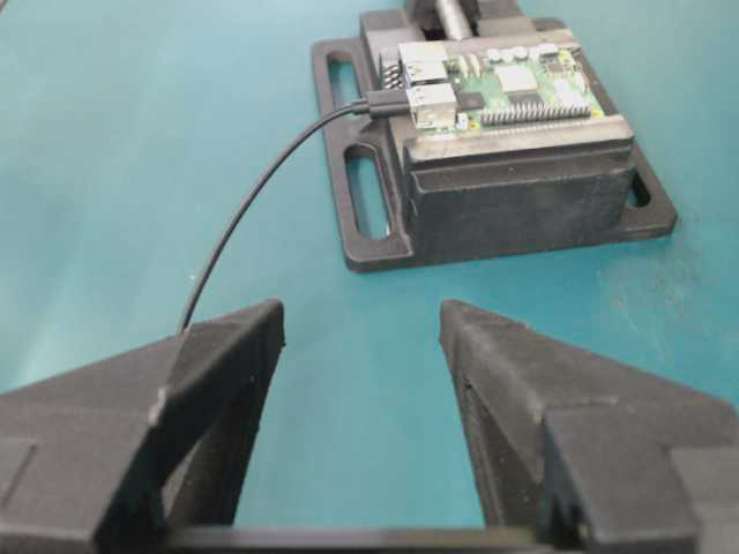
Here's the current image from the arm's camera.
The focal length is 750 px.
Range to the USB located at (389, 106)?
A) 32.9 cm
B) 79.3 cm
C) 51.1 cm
A

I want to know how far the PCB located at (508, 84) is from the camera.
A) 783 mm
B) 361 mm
B

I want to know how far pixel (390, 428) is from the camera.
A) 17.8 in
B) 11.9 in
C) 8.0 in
B

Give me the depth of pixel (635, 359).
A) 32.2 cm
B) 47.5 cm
A

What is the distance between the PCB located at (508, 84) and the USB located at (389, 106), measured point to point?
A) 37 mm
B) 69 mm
B

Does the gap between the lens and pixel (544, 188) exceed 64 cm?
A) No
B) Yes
A

